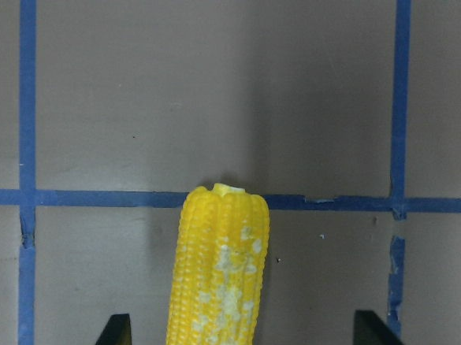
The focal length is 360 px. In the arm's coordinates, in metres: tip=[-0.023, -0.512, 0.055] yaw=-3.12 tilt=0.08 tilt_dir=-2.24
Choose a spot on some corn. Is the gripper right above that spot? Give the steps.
Corn: pixel (225, 222)
Spot straight below the gripper: (234, 304)
Error right in the picture ≈ -0.004 m
Error up in the picture ≈ 0.041 m
Picture right, in the arm's axes = (cos(yaw), sin(yaw)) = (cos(-3.12), sin(-3.12)) = (-1.000, -0.022)
Picture up, in the arm's axes = (-sin(yaw), cos(yaw)) = (0.022, -1.000)
Move = error right * picture right + error up * picture up = -0.004 * (-1.000, -0.022) + 0.041 * (0.022, -1.000) = (0.005, -0.041) m
Target = tip + move = (-0.023, -0.512) + (0.005, -0.041) = (-0.018, -0.553) m
Distance to move = sqrt(0.005^2 + (-0.041)^2) = 0.041 m
Lined up (within 0.02 m)? 0.041 >= 0.02, so no
